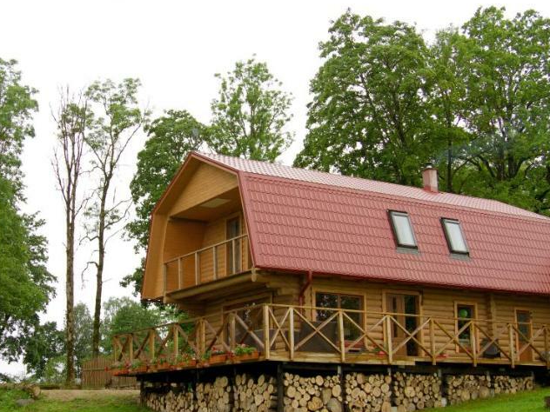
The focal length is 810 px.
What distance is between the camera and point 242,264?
22.3 m

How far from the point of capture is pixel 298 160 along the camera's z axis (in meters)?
37.0

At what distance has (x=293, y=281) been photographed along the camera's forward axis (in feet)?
69.0

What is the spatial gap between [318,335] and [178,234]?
22.1 ft

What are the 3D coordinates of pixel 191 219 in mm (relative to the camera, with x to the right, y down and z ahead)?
(-2702, 434, 25764)

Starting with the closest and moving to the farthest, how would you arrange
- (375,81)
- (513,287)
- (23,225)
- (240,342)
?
(240,342) < (513,287) < (375,81) < (23,225)

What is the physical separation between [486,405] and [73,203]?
19784 millimetres

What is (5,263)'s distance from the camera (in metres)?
36.8

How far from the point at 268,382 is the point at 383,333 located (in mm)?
3696

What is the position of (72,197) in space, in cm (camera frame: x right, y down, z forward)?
(-864, -36, 3390)

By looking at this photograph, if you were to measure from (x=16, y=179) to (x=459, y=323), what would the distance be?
80.5 feet

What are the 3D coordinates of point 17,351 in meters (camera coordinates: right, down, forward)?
(-17.75, 10.07, 54.34)

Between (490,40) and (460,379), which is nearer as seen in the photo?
(460,379)

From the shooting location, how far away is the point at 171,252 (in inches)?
997

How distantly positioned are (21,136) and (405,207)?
19.1 meters

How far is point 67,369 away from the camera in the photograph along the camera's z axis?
3188cm

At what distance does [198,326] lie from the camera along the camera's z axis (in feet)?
70.6

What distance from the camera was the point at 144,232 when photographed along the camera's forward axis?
117 ft

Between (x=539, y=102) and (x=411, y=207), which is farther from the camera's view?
(x=539, y=102)

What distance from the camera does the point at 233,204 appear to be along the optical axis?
24.1 metres

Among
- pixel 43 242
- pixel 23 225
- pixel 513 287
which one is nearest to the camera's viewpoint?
pixel 513 287

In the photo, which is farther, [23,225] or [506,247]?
[23,225]

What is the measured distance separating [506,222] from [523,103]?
10811 millimetres
